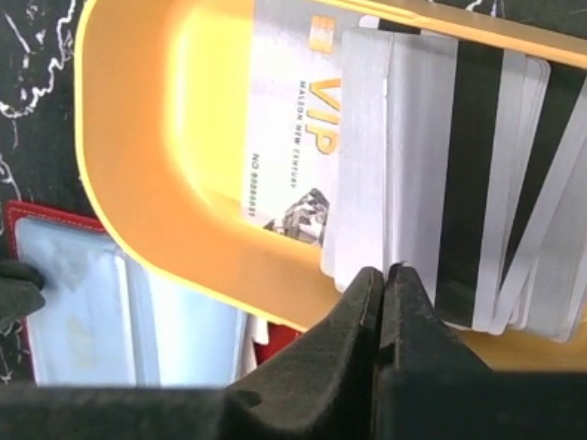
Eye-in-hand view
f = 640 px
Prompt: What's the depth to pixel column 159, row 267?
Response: 22.3 centimetres.

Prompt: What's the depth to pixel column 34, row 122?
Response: 29.8 centimetres.

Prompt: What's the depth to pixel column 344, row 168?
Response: 19.7 centimetres.

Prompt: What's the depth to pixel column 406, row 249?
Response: 19.3 centimetres.

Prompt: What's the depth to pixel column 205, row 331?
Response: 27.0 centimetres.

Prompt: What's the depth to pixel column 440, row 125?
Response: 17.5 centimetres.

